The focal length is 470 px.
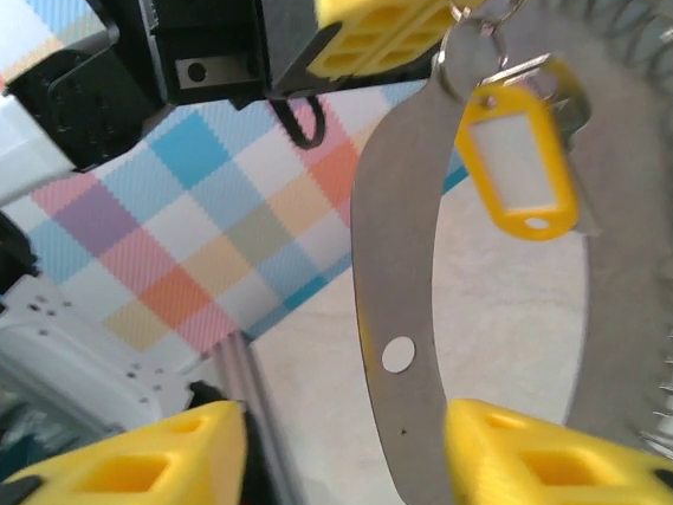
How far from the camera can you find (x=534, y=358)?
0.47m

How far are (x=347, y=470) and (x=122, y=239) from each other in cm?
47.4

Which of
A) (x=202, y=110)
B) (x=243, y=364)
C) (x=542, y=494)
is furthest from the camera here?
(x=243, y=364)

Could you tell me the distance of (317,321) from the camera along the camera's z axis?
722mm

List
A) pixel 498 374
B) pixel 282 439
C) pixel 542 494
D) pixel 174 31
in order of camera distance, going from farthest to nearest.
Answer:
pixel 282 439
pixel 498 374
pixel 174 31
pixel 542 494

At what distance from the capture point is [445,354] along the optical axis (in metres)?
0.54

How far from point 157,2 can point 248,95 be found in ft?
0.13

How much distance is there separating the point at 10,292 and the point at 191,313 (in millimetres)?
414

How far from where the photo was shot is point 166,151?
683 mm

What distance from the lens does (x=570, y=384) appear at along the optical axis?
43.4 centimetres

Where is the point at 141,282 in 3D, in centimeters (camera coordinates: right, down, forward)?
(-31.3, 4.7, 74.3)

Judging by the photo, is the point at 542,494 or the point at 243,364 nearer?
the point at 542,494

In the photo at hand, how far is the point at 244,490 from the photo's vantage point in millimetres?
517

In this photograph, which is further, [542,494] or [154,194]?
[154,194]

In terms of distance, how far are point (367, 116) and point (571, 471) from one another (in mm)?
746

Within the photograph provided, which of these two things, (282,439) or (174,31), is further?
(282,439)

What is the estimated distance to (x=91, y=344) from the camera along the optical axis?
42.5 centimetres

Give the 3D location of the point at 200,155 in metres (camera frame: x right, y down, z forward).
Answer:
(-0.207, -0.147, 0.702)

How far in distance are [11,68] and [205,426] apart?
701mm

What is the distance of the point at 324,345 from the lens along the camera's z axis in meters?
0.67

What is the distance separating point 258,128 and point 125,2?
0.51 m

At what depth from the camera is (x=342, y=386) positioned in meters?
0.59

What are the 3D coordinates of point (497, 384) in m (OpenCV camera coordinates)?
(0.165, 0.136, 0.476)
